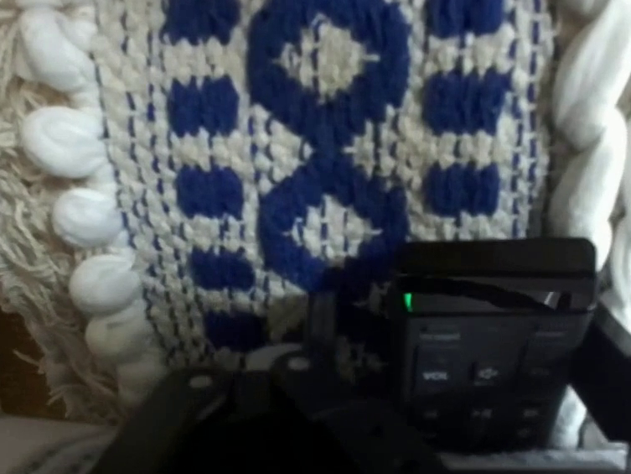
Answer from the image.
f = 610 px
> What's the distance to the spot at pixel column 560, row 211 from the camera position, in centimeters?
14.6 centimeters or so.
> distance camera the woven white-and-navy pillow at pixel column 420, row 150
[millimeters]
151 millimeters or so.
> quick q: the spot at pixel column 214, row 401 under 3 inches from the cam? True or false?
false
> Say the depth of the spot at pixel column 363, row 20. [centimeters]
Maybe 14.8 centimeters.
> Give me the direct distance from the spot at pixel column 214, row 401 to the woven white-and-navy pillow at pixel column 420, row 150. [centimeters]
~7.9 centimeters
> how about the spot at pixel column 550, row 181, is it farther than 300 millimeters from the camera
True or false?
false
